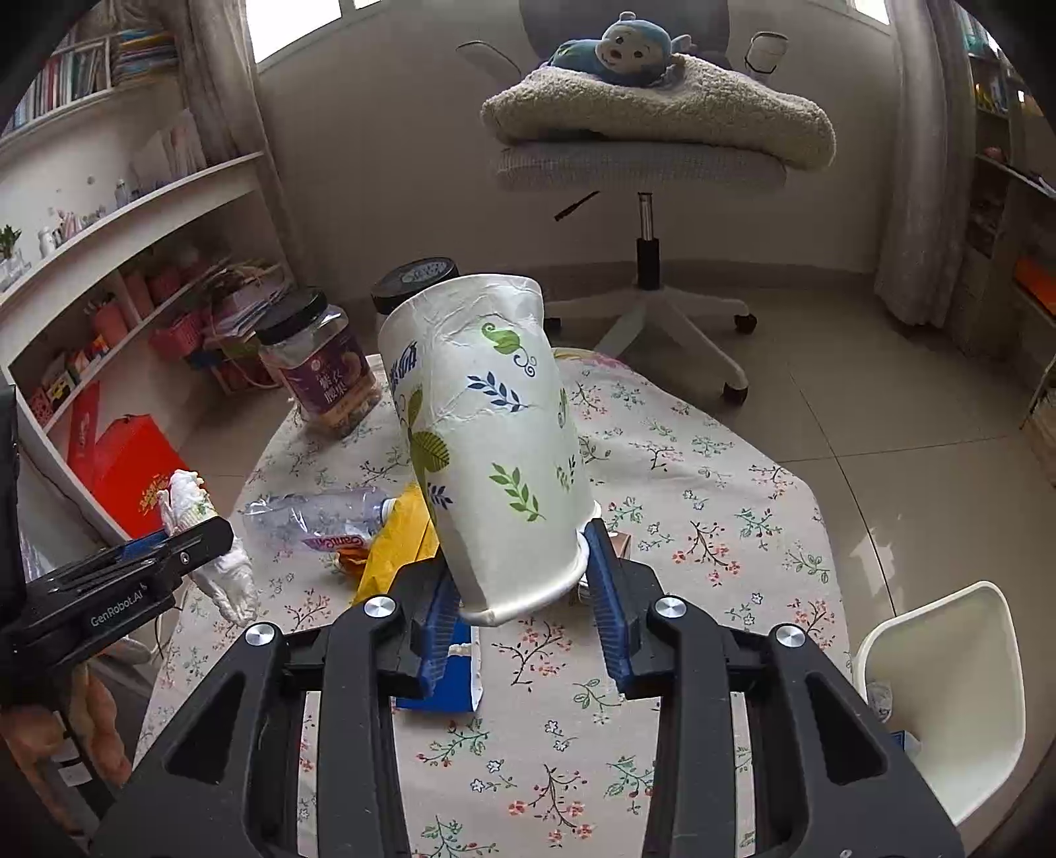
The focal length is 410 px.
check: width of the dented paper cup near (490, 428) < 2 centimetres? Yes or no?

no

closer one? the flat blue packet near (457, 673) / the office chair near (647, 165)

the flat blue packet

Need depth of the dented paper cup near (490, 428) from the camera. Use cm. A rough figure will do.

approx. 10 centimetres

